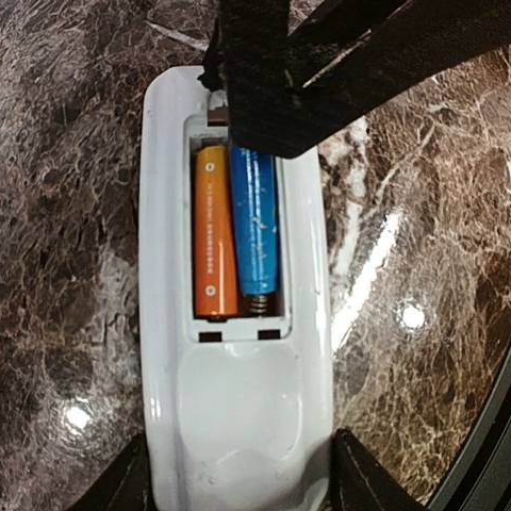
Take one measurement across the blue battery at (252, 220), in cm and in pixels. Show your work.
Physical size ≈ 1.0 cm
Edge pixels: (233, 221), (276, 219)
Apparent size = √((276 - 233)² + (221 - 219)²) = 43 px
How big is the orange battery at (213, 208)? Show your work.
Physical size ≈ 4.2 cm
Edge pixels: (212, 147), (216, 315)
Apparent size = √((216 - 212)² + (315 - 147)²) = 168 px
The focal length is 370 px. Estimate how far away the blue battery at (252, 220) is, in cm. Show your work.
Distance = focal length · physical size / apparent size = 370 · 1.0 / 43 = 8.6 cm
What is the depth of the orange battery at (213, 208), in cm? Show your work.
Distance = focal length · physical size / apparent size = 370 · 4.2 / 168 = 9.2 cm
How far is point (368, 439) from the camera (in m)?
0.10
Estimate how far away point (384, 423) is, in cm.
10.1
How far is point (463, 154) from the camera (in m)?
0.12
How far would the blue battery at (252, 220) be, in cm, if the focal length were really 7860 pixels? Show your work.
Distance = focal length · physical size / apparent size = 7860 · 1.0 / 43 = 182.8 cm
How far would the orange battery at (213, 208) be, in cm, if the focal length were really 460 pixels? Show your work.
Distance = focal length · physical size / apparent size = 460 · 4.2 / 168 = 11.5 cm
